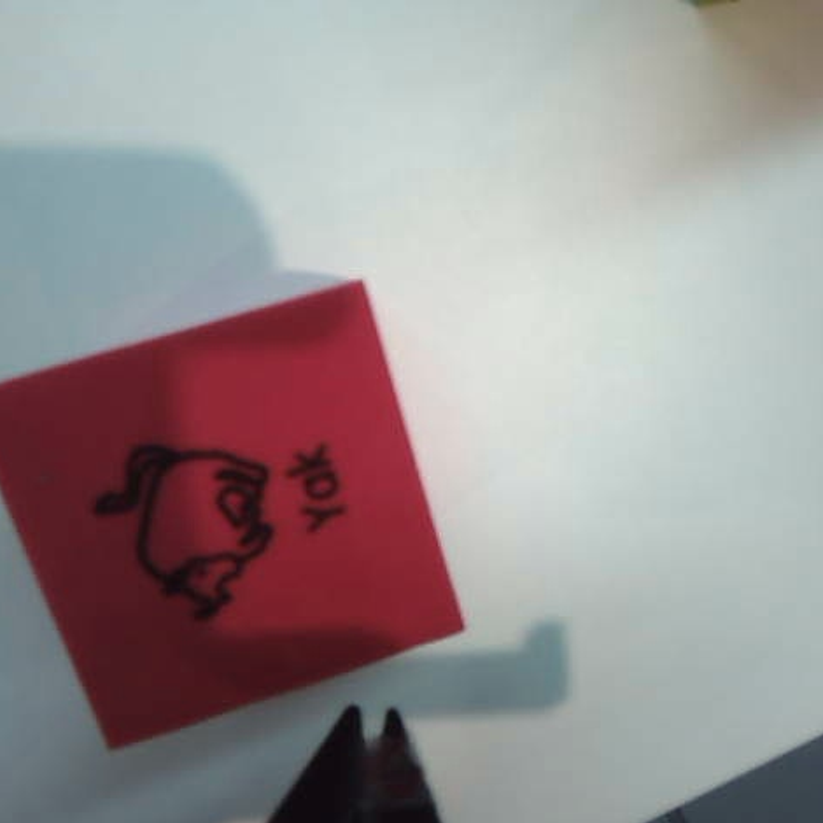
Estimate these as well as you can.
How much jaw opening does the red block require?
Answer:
Around 1.9 inches
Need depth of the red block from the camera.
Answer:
Around 3.9 inches
